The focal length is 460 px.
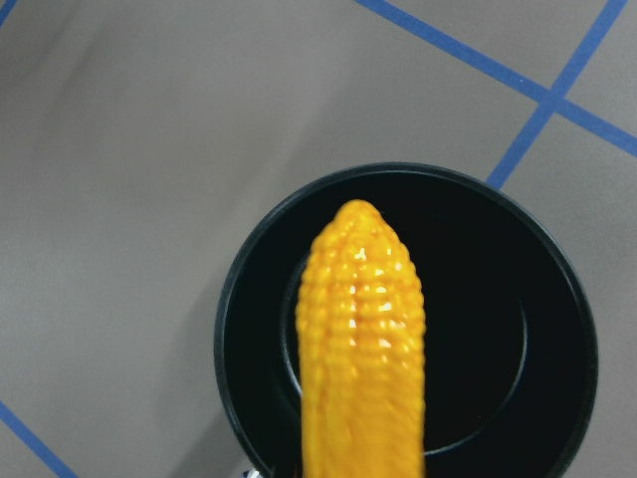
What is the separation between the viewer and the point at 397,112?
0.305 meters

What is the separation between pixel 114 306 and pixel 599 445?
1.076 feet

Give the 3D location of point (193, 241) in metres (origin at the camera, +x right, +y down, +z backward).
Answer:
(-0.089, 0.003, -0.328)

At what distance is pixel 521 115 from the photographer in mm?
289

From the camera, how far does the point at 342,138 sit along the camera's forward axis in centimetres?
31.2

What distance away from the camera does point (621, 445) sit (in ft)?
0.860

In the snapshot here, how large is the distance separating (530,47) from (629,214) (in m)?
0.120

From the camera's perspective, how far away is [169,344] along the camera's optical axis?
1.068 ft

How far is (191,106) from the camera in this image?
1.106 feet

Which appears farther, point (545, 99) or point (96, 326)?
point (96, 326)

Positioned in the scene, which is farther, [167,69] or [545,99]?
[167,69]

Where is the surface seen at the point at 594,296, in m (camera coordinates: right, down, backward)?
(0.164, 0.035, -0.272)

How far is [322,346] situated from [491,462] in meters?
0.150

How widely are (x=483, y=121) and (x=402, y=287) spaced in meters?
0.163

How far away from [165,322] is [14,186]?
17.1cm

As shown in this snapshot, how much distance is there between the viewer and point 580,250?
0.276 meters

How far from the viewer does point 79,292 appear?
0.344m

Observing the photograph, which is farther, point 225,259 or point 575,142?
point 225,259

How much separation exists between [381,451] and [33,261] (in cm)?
31.5

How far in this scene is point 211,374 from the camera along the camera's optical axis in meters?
0.318

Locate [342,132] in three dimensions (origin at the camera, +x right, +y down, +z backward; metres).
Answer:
(0.016, -0.071, -0.312)

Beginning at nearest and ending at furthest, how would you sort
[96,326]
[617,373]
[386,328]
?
[386,328] < [617,373] < [96,326]

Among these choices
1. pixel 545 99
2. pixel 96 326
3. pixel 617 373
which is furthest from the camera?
pixel 96 326
